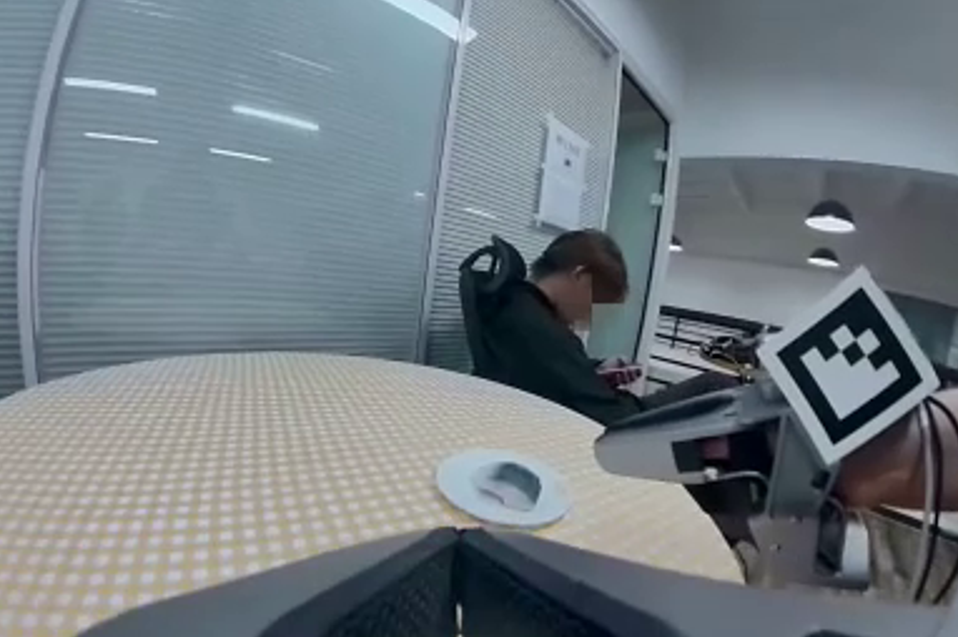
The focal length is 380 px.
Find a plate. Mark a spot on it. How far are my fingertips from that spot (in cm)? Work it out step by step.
Where the fingertips would meet: at (470, 520), depth ≈ 11.0 cm
Plate: at (462, 492), depth ≈ 37.9 cm
Forward = object depth - fingertip depth = 37.9 - 11.0 = 26.9 cm
Right of the fingertips ≈ 1.1 cm
Down from the fingertips ≈ 10.0 cm
Total distance = sqrt(forward^2 + right^2 + down^2) = sqrt(26.9^2 + 1.1^2 + 10.0^2) = 28.7 cm
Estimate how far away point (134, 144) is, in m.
0.63
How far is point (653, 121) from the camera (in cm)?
223.1
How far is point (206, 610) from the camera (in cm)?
6.3
